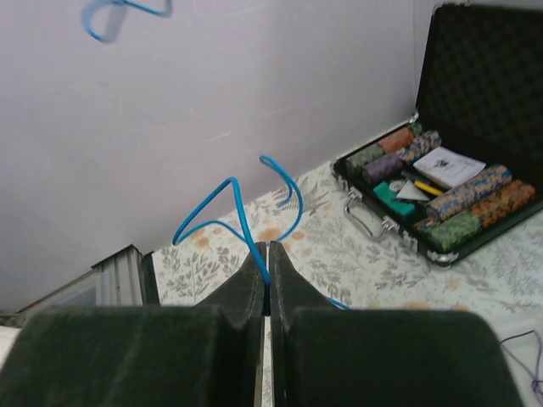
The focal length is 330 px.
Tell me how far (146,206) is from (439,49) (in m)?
0.63

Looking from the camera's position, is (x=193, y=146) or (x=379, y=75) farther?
(x=379, y=75)

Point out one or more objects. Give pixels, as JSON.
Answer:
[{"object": "blue wire", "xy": [238, 208]}]

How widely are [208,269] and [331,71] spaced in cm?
46.3

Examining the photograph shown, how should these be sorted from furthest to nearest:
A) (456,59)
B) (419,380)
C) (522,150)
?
(456,59)
(522,150)
(419,380)

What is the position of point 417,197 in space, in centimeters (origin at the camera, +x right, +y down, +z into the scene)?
(23.8, -1.5, 54.5)

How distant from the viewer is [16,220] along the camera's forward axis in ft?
1.93

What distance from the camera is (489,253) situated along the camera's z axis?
18.38 inches

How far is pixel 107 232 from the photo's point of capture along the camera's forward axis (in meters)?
0.67

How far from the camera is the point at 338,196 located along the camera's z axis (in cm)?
64.4

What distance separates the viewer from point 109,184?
24.49 inches

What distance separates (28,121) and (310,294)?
0.60 m

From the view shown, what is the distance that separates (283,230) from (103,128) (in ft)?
1.19

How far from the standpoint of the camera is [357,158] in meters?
0.64

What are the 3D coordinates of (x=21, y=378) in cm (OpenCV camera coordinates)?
(-2.3, 1.6, 3.0)

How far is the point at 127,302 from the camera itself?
0.61 metres

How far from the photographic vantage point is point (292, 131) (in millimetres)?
721

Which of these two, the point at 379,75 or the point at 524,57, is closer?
the point at 524,57
